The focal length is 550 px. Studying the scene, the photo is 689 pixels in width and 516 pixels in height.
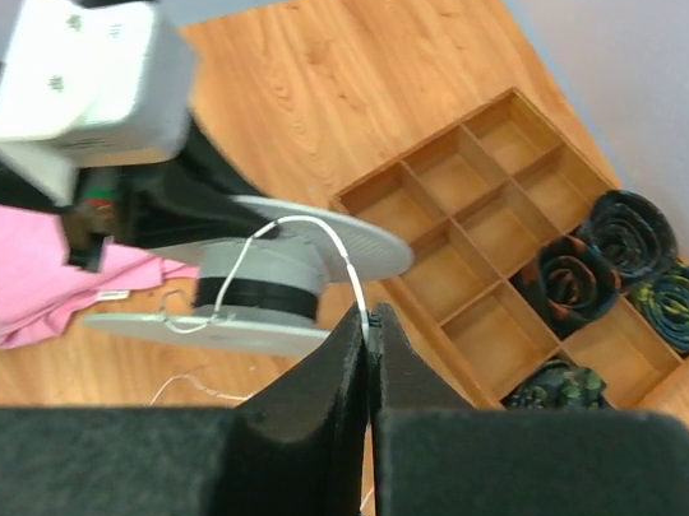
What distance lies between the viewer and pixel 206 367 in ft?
1.809

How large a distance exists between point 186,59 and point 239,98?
20.59 inches

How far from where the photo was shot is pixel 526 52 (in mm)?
701

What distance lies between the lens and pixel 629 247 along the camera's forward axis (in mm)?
549

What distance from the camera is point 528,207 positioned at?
576 mm

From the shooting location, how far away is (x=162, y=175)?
0.712 feet

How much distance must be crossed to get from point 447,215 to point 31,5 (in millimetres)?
440

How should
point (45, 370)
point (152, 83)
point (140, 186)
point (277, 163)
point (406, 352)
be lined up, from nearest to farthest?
point (406, 352), point (152, 83), point (140, 186), point (45, 370), point (277, 163)

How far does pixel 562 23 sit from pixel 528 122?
0.137m

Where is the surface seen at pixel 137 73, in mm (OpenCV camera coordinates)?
(-56, -50, 153)

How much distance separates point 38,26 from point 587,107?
633 millimetres

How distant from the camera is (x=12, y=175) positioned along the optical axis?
22.0 centimetres

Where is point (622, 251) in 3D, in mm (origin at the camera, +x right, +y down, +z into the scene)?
(292, -7, 552)

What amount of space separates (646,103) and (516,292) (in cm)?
25.2

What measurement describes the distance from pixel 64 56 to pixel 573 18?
62.1 centimetres

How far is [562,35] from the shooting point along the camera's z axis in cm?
65.0

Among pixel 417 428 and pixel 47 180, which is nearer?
pixel 417 428

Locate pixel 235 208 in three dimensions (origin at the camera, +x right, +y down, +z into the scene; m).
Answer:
(-0.053, -0.025, 0.279)

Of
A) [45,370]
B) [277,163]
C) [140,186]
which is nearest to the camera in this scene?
[140,186]

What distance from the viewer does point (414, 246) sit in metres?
0.576

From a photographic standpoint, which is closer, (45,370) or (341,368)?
(341,368)

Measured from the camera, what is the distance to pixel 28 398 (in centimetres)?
54.2

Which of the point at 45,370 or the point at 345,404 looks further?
the point at 45,370
